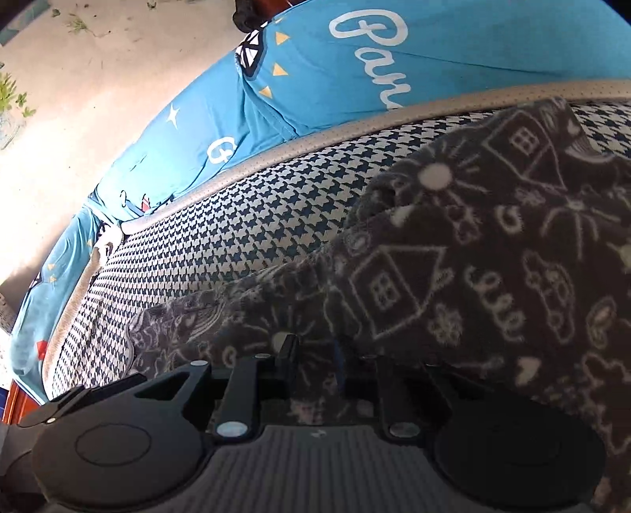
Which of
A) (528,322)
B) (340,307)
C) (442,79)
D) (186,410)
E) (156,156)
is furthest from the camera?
(156,156)

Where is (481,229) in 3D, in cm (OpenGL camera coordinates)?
(6.5, 1.9, -10.3)

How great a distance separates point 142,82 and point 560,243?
1.488 metres

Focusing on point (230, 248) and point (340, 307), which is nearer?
point (340, 307)

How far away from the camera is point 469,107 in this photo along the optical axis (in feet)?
0.726

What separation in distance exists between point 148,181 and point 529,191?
66.6 centimetres

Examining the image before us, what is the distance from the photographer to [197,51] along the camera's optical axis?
107.7 cm

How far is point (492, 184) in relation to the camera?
0.343 ft

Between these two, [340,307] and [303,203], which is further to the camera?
[303,203]

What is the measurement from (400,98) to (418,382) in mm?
301

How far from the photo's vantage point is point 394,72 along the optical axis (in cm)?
25.3

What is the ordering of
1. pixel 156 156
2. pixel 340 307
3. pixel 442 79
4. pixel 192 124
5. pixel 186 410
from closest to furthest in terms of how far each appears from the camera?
pixel 186 410 < pixel 340 307 < pixel 442 79 < pixel 192 124 < pixel 156 156

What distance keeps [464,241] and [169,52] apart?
1.574m

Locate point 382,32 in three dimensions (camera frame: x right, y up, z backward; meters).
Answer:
(0.069, 0.255, -0.225)

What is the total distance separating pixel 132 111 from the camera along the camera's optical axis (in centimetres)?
94.4

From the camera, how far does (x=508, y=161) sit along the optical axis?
0.104 metres

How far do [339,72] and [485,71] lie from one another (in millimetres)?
161

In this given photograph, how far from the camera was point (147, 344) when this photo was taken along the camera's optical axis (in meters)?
0.252

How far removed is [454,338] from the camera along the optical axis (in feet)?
0.325

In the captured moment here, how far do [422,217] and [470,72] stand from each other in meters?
0.236

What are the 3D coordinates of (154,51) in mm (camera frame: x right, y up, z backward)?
(-760, 1054, -921)

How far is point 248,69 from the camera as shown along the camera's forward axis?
0.308 m
